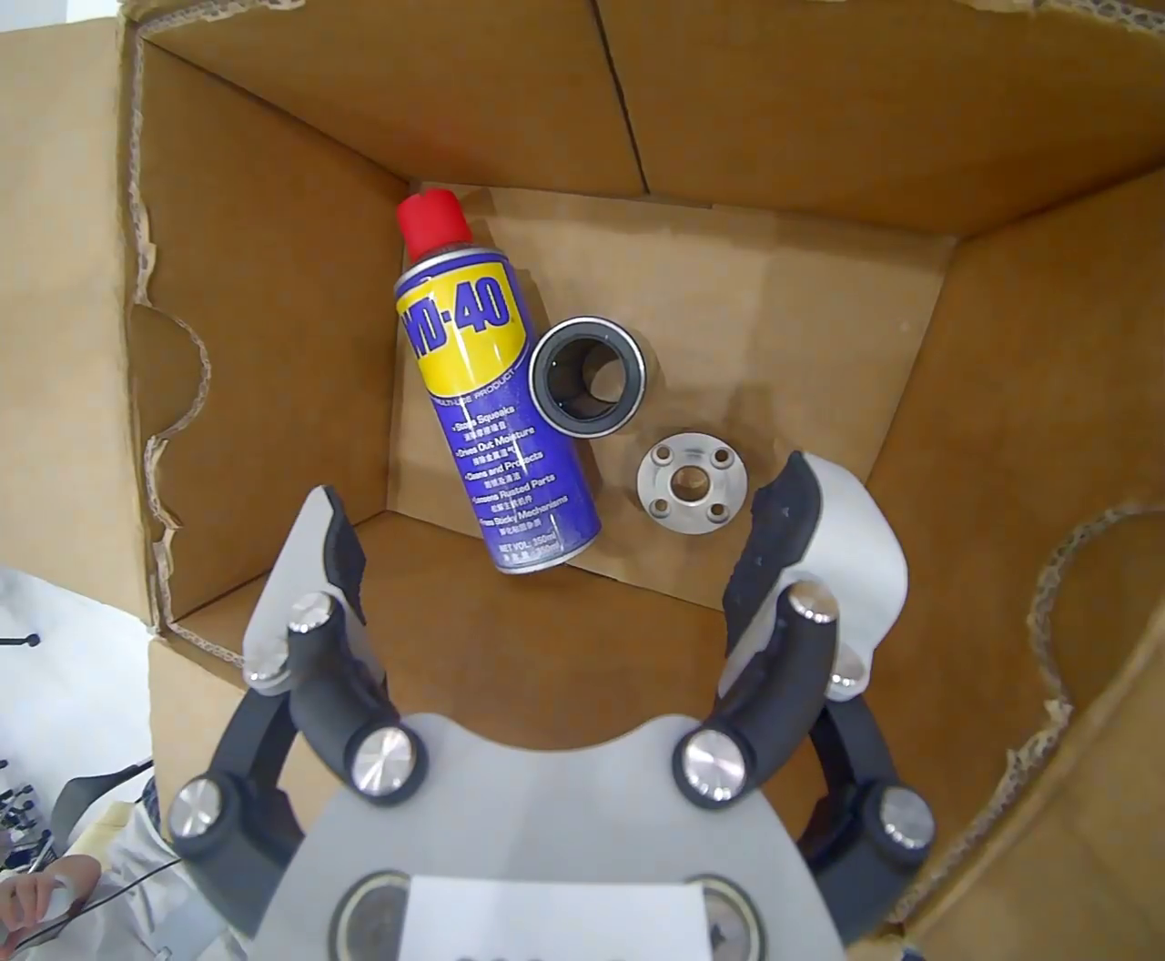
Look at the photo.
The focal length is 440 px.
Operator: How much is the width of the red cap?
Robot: 29 millimetres
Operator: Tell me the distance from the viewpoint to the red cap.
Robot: 195 millimetres
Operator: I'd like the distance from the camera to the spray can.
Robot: 192 millimetres
